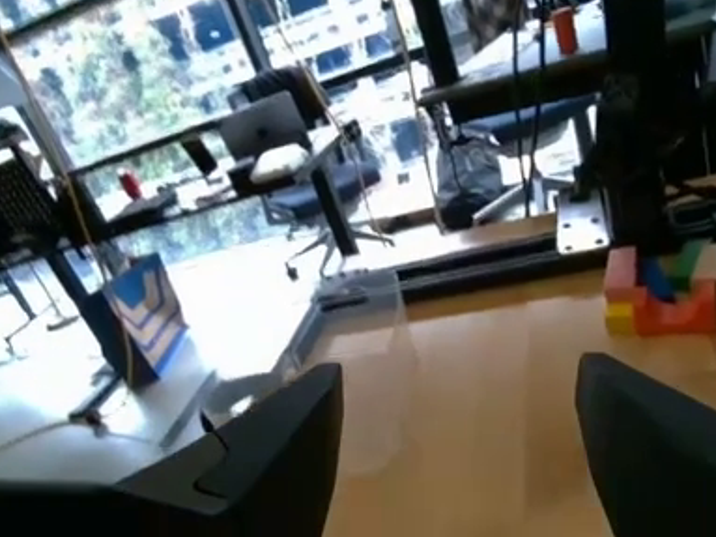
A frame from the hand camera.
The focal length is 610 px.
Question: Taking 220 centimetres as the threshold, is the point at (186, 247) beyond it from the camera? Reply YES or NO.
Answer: YES

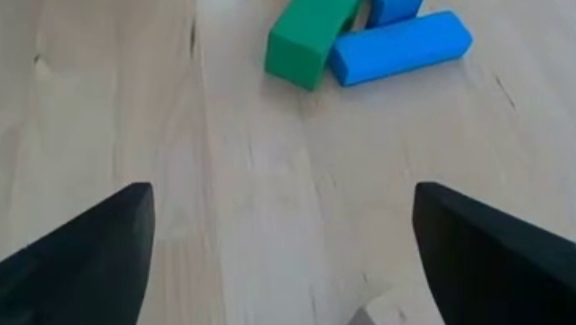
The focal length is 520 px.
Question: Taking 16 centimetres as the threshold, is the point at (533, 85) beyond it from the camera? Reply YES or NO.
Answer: YES

